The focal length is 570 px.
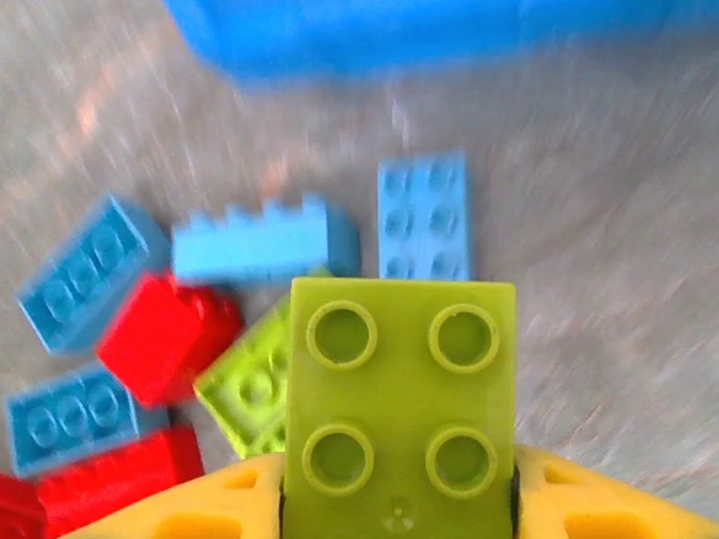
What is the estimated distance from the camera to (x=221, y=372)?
0.217m

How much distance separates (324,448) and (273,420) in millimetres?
142

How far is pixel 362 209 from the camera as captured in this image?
22.7cm

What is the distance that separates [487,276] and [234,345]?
0.346 ft

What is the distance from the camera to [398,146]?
0.225 m

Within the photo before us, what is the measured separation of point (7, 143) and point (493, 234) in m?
0.255

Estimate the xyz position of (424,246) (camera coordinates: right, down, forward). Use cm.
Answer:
(2.3, -0.8, 19.6)

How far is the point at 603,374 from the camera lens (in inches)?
7.38

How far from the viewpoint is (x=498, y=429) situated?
0.241 feet

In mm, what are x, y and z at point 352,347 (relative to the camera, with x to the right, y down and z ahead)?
(-1, 10, 76)

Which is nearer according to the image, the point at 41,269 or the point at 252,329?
the point at 252,329

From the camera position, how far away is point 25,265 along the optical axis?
0.947ft

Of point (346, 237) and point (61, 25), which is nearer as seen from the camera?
point (346, 237)

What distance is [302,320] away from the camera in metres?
0.076

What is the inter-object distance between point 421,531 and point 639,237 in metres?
0.152

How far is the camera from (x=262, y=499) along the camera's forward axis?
0.242ft

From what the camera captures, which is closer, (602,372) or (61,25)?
(602,372)
